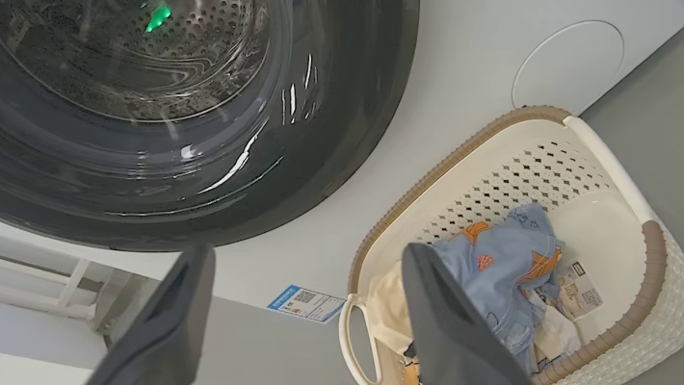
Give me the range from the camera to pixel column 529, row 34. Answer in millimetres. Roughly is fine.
420

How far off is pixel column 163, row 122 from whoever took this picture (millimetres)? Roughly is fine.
462

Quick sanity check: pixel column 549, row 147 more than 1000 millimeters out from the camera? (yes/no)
No.

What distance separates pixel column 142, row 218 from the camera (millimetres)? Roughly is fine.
468

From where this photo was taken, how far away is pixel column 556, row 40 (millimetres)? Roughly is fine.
429

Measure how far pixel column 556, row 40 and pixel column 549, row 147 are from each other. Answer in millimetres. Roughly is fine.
94

